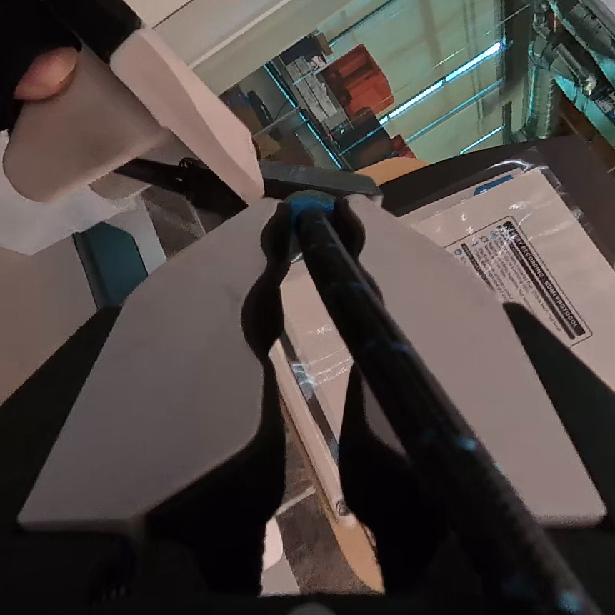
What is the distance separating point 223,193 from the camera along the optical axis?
18.2cm

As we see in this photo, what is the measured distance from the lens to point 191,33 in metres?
3.28

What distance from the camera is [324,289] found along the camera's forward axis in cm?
10.3

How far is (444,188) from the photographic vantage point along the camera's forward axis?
1.774 feet
